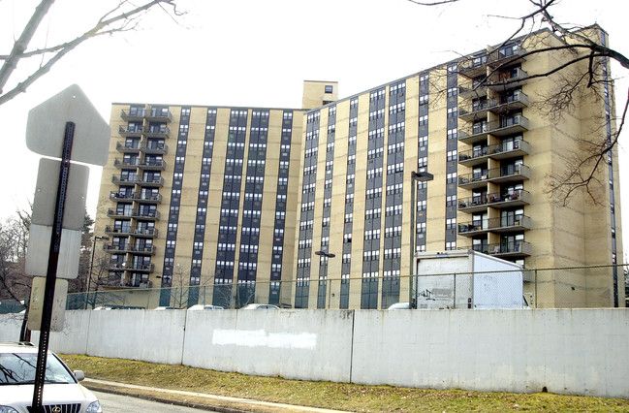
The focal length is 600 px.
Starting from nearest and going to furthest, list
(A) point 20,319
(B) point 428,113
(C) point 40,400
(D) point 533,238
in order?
(C) point 40,400 → (A) point 20,319 → (D) point 533,238 → (B) point 428,113

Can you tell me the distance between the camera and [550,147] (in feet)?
204

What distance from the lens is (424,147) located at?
255 feet

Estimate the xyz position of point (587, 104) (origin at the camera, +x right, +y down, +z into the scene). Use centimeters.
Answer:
(2968, -1111, 6506)

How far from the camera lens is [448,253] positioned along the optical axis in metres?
22.1

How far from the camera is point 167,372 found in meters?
26.4

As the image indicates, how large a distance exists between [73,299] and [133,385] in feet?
50.5

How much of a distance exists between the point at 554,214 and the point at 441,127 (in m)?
20.6

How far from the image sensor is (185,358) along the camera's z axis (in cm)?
2766

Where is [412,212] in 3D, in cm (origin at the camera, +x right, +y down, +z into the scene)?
(382, 25, 2339)

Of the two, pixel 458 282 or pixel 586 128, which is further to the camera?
pixel 586 128

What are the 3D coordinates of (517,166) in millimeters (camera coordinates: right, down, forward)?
(21641, -4297, 64000)

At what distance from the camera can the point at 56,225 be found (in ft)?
16.8

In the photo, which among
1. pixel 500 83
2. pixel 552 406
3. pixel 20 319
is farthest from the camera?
pixel 20 319

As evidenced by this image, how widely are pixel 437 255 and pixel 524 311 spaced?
4990mm

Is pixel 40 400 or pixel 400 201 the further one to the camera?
pixel 400 201

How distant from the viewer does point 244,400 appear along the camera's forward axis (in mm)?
19250

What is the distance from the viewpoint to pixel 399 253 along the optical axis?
76688 millimetres

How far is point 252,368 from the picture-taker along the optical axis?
80.9 ft

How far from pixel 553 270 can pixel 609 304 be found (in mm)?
4268

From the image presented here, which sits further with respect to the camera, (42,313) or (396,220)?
(396,220)

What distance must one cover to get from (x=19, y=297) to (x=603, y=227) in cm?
5844

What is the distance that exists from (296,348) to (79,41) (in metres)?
17.5
